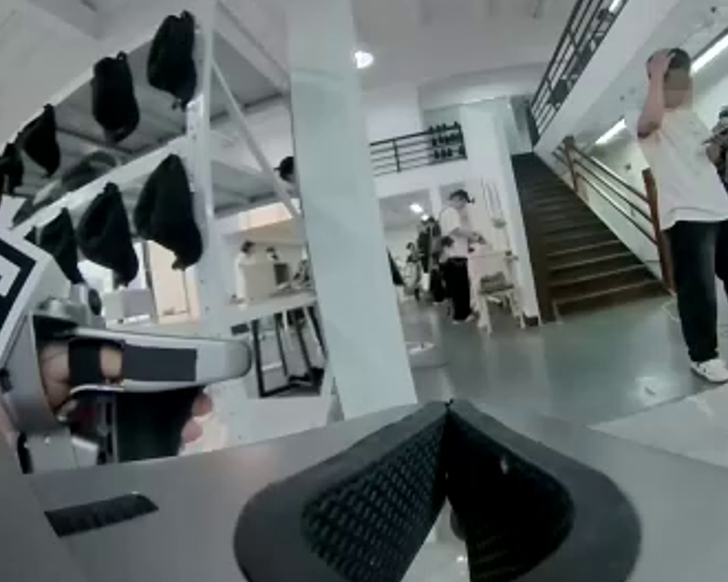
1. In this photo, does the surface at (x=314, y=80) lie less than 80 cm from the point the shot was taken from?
No
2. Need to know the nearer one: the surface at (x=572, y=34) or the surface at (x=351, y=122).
The surface at (x=351, y=122)
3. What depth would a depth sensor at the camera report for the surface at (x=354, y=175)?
109.7 cm
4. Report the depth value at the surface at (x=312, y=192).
113.0 cm
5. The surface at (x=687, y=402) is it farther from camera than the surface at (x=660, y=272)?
No
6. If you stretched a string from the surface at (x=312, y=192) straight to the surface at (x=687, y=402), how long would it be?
171.0 cm
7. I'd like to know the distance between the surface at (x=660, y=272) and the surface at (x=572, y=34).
361.3 cm
